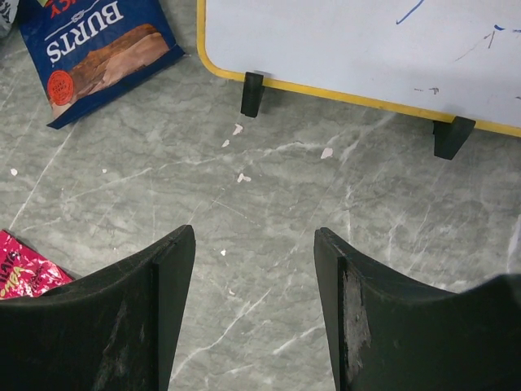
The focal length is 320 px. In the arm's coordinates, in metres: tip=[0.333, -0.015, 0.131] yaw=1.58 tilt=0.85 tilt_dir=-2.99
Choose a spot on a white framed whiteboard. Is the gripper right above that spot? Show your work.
White framed whiteboard: pixel (440, 60)
Spot straight below the gripper: (287, 206)
Error right in the image ≈ 0.104 m
Error up in the image ≈ 0.099 m
Image right, in the arm's axes = (cos(yaw), sin(yaw)) = (cos(1.58), sin(1.58)) = (-0.009, 1.000)
Image up, in the arm's axes = (-sin(yaw), cos(yaw)) = (-1.000, -0.009)
Move = error right · image right + error up · image up = 0.104 · (-0.009, 1.000) + 0.099 · (-1.000, -0.009) = (-0.100, 0.103) m
Target = tip + move = (0.333, -0.015) + (-0.100, 0.103) = (0.233, 0.088) m
Length of the move = √((-0.100)² + 0.103²) = 0.144 m
Lined up (within 0.02 m)? 0.144 ≥ 0.02, so no
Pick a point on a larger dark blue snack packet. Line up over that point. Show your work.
Larger dark blue snack packet: pixel (93, 48)
Spot straight below the gripper: (287, 206)
Error right in the image ≈ -0.164 m
Error up in the image ≈ 0.135 m
Image right, in the arm's axes = (cos(yaw), sin(yaw)) = (cos(1.58), sin(1.58)) = (-0.009, 1.000)
Image up, in the arm's axes = (-sin(yaw), cos(yaw)) = (-1.000, -0.009)
Move = error right · image right + error up · image up = -0.164 · (-0.009, 1.000) + 0.135 · (-1.000, -0.009) = (-0.134, -0.165) m
Target = tip + move = (0.333, -0.015) + (-0.134, -0.165) = (0.199, -0.180) m
Length of the move = √((-0.134)² + (-0.165)²) = 0.213 m
Lined up before the move (within 0.02 m)? 0.213 ≥ 0.02, so no
